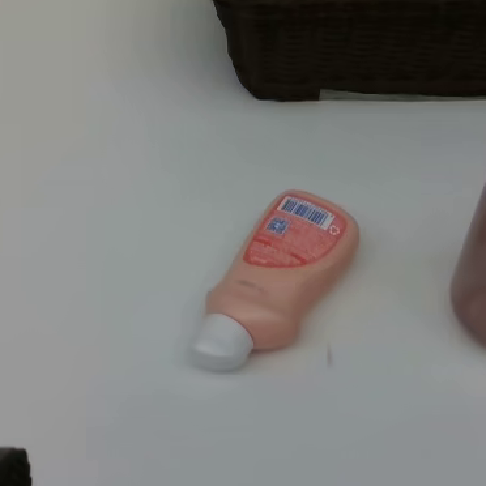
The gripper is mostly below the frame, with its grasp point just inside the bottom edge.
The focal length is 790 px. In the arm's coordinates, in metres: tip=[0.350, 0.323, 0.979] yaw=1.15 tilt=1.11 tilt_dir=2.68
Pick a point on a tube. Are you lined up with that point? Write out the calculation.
Tube: pixel (280, 272)
Going straight down, the gripper lands: below the picture
Error right in the picture ≈ 0.025 m
Error up in the picture ≈ 0.212 m
Picture right, in the arm's axes = (cos(yaw), sin(yaw)) = (cos(1.15), sin(1.15)) = (0.408, 0.913)
Picture up, in the arm's axes = (-sin(yaw), cos(yaw)) = (-0.913, 0.408)
Move = error right · picture right + error up · picture up = 0.025 · (0.408, 0.913) + 0.212 · (-0.913, 0.408) = (-0.183, 0.109) m
New position = tip + move = (0.350, 0.323) + (-0.183, 0.109) = (0.167, 0.432) m
Distance to move = √((-0.183)² + 0.109²) = 0.213 m
Lined up (within 0.02 m)? 0.213 ≥ 0.02, so no
